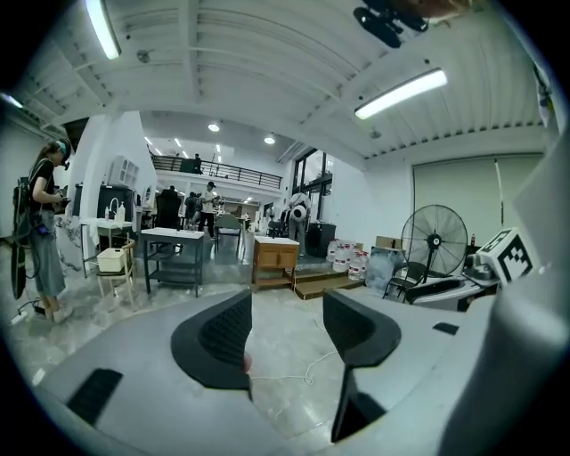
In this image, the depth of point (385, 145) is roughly 7 feet.
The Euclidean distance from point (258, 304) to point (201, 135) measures 26 feet.
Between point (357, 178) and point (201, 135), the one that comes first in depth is point (357, 178).
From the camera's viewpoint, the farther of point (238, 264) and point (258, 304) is point (238, 264).
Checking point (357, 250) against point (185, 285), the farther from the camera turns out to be point (357, 250).
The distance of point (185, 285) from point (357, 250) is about 10 feet.
